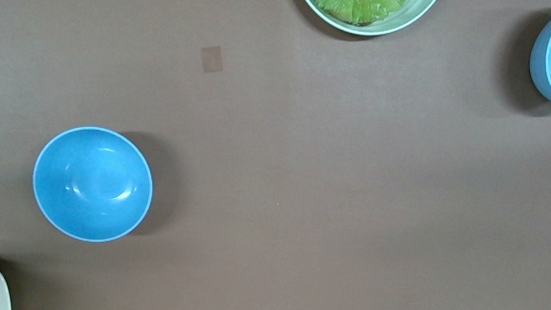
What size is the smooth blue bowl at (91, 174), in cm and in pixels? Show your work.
Real size ≈ 13.3 cm
Edge pixels: (33, 184), (151, 184)
Apparent size = 151 - 33 = 118 px
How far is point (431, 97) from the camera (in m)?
0.497
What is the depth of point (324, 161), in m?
0.506
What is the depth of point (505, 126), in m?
0.511
